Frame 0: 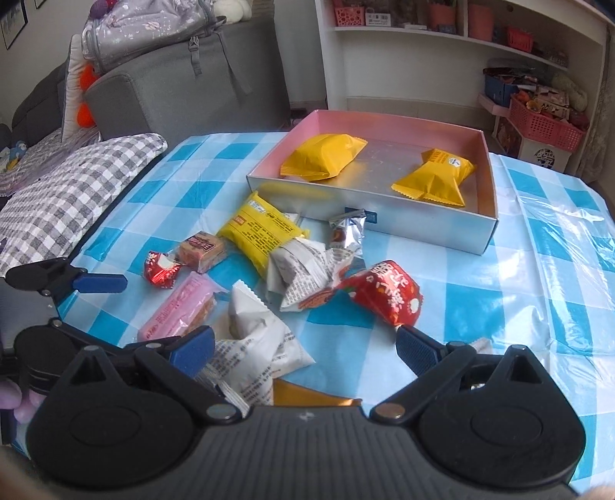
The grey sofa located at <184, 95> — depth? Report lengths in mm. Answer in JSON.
{"value_mm": 526}
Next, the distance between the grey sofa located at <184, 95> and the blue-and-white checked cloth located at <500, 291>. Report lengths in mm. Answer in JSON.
{"value_mm": 674}
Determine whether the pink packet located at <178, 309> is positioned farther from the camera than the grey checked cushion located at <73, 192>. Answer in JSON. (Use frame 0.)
{"value": false}
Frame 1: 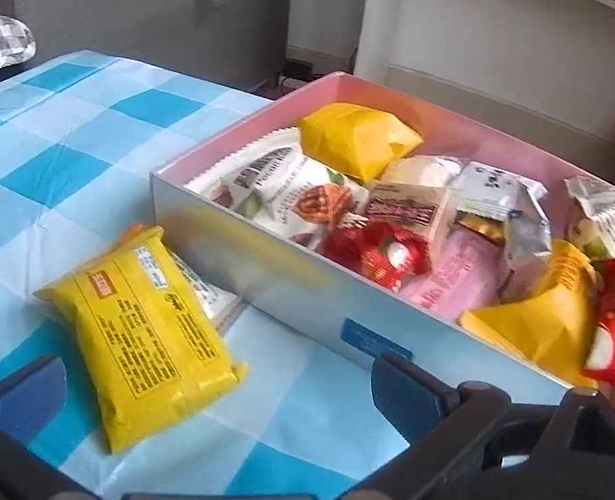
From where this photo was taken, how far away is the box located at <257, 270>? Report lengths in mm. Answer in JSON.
{"value_mm": 214}
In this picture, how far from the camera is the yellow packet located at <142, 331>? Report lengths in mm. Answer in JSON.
{"value_mm": 178}
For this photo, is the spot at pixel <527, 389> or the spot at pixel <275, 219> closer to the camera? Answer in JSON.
{"value": "spot at pixel <527, 389>"}
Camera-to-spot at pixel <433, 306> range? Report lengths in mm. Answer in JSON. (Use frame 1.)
{"value_mm": 204}
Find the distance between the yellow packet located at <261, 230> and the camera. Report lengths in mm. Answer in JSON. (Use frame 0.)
{"value_mm": 258}
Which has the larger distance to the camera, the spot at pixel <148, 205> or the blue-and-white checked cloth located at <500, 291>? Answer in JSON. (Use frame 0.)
{"value": "spot at pixel <148, 205>"}
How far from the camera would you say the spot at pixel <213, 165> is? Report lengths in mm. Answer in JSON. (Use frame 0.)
{"value_mm": 400}
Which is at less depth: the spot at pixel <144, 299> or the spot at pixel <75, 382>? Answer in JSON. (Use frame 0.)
{"value": "spot at pixel <75, 382>"}
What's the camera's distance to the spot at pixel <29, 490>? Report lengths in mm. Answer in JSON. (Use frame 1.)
{"value_mm": 53}
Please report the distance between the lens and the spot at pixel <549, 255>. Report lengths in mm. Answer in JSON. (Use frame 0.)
{"value_mm": 217}
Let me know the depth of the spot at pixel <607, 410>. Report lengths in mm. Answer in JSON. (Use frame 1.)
{"value_mm": 81}
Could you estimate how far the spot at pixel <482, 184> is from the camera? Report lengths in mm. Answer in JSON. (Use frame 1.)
{"value_mm": 278}
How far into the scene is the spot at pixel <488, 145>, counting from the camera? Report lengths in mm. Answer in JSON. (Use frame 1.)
{"value_mm": 322}
